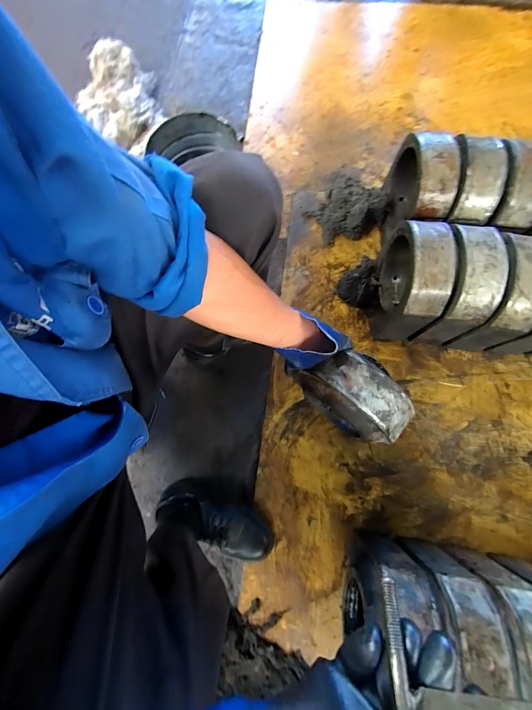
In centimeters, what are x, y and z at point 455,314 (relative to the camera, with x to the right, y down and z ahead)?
(39.9, -8.5, 60.9)

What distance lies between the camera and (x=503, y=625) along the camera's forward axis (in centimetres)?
45.4

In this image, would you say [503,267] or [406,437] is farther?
[406,437]

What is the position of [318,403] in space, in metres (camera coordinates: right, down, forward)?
(0.119, 0.110, 0.658)

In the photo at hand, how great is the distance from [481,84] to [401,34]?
0.352 meters

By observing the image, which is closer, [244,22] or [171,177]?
[171,177]

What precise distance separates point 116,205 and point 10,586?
1.300 ft

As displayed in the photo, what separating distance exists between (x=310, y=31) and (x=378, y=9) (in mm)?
259

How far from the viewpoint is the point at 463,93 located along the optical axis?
101.6 cm

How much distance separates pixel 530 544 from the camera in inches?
26.41

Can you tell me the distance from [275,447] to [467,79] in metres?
1.423

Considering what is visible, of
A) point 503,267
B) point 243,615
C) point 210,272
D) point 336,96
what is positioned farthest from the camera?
point 336,96

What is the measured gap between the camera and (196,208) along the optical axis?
0.267 meters

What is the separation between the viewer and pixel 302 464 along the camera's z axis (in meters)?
0.717

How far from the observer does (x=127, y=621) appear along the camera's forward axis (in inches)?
11.82

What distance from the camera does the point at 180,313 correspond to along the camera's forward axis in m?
0.317

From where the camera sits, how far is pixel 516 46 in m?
1.042

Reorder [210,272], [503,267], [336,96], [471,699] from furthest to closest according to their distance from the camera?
[336,96], [503,267], [210,272], [471,699]

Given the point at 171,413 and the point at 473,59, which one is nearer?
the point at 171,413

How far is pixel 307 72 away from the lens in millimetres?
1087

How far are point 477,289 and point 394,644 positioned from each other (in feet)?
1.971

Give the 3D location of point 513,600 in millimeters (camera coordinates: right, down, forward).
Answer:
(408, 406, 477)

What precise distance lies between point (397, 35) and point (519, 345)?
1228mm
